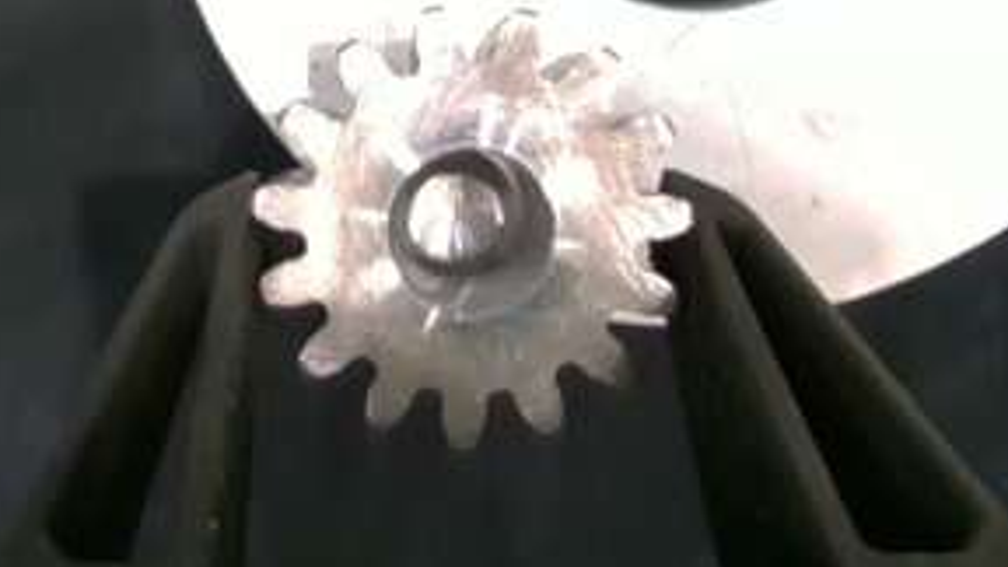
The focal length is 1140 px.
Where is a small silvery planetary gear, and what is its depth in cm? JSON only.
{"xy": [470, 204], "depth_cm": 11.1}
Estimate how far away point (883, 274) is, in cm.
15.5
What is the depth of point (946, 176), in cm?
15.0
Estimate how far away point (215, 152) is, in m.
0.162
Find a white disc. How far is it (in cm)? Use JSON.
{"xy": [890, 99], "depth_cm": 14.7}
